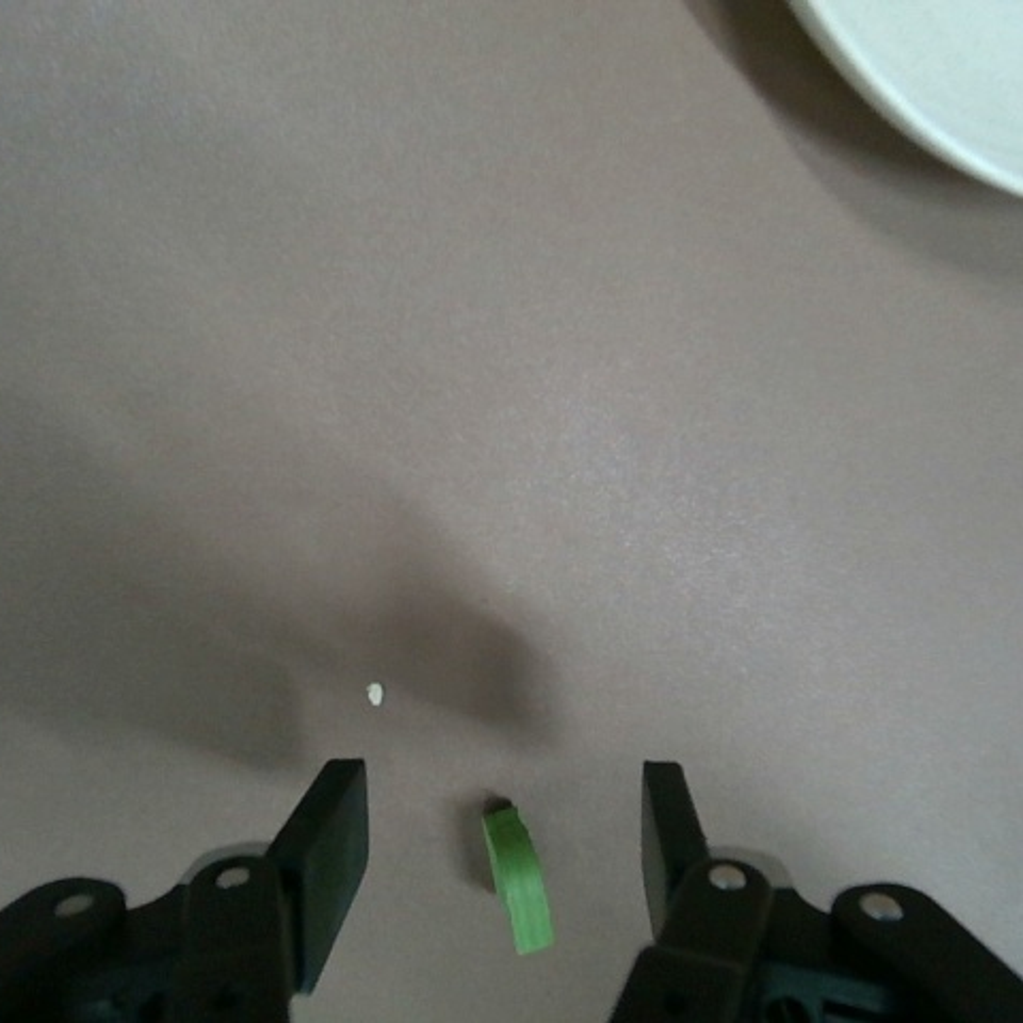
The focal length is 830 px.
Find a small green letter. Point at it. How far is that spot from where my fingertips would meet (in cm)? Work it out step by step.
Where the fingertips would meet: at (502, 832), depth ≈ 16.4 cm
Small green letter: at (516, 874), depth ≈ 16.9 cm
Ahead = object depth - fingertip depth = 16.9 - 16.4 = 0.5 cm
Right of the fingertips ≈ 0.3 cm
Down from the fingertips ≈ 1.0 cm
Distance = √(ahead² + right² + down²) = √(0.5² + 0.3² + 1.0²) = 1.2 cm
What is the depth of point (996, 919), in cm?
23.6
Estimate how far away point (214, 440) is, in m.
0.16
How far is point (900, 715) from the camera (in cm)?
21.1
